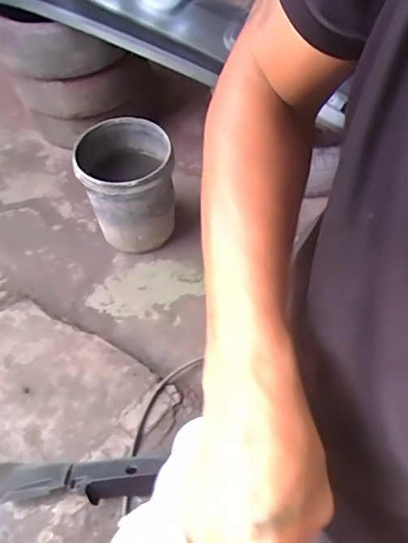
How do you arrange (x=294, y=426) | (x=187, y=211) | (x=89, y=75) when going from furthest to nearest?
(x=187, y=211), (x=89, y=75), (x=294, y=426)

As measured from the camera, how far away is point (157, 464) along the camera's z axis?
122.5 cm

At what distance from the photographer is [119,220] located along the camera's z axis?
152.5cm

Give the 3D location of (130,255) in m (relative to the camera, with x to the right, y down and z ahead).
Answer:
(-0.254, -0.052, 1.678)

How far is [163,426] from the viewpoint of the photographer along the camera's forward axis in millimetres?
1309

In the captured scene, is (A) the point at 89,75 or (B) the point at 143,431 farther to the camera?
(A) the point at 89,75

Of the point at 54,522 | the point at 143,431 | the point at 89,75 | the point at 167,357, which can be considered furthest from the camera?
the point at 89,75

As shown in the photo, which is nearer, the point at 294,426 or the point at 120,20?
the point at 294,426

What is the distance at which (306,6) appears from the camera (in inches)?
10.68

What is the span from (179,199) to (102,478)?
1020 millimetres

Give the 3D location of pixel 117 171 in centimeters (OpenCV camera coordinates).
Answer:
(-27.7, -32.1, 156.4)

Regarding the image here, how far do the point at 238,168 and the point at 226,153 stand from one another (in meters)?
0.015

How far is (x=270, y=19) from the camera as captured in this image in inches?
12.24

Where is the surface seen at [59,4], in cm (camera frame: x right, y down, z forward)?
(-42.3, -78.2, 144.9)

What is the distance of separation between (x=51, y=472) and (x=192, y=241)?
81.0 centimetres

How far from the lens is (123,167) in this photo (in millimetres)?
1574

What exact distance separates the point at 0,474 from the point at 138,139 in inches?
41.43

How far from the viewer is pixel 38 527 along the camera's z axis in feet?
3.849

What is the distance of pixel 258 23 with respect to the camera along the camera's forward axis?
32.3 centimetres

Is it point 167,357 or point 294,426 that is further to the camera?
point 167,357

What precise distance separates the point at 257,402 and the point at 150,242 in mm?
1382

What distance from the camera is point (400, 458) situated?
0.904 feet

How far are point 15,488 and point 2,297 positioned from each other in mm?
649
